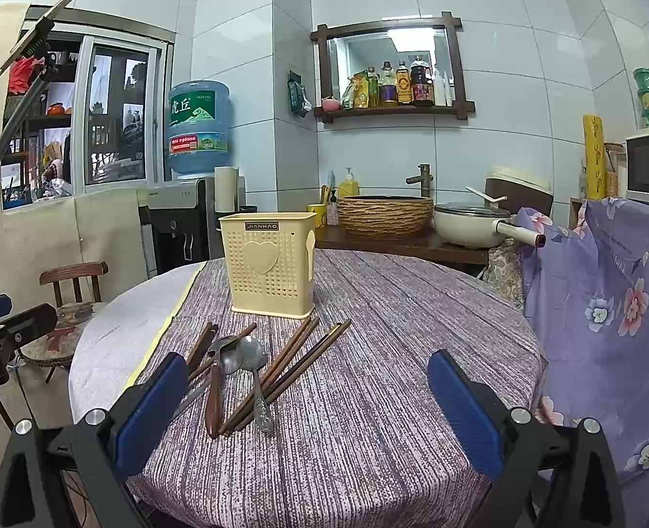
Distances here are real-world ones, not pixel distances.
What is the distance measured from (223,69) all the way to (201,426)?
4.605ft

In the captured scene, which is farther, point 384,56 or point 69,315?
point 384,56

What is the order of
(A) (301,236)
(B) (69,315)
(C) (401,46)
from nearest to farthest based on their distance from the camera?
(A) (301,236), (B) (69,315), (C) (401,46)

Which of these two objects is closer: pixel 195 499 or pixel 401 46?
pixel 195 499

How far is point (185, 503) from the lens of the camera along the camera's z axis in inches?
5.65

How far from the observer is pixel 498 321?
412mm

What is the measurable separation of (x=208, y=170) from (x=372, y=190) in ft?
2.511

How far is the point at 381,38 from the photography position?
1165mm

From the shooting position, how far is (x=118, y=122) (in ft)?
3.171

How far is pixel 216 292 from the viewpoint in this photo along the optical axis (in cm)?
56.1

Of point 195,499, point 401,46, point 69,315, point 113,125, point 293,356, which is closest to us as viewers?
point 195,499

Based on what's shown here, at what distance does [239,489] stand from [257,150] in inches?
46.68

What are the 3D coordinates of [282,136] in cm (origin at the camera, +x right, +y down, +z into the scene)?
(-16.7, -53.2, 115.2)

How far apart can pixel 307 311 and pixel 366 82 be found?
119.4 cm

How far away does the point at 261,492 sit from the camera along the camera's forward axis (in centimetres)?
16.1

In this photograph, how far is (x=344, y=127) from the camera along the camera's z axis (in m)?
1.378

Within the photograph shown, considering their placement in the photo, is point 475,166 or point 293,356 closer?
point 293,356

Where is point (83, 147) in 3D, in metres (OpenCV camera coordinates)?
(-0.902, -0.451, 0.789)

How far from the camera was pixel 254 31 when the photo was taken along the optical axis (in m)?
0.992

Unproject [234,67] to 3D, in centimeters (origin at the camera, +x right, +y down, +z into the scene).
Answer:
(-38.5, -88.2, 107.7)

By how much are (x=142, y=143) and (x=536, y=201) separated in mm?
1667

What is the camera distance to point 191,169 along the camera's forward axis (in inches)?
41.27

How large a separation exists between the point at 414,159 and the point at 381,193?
232mm
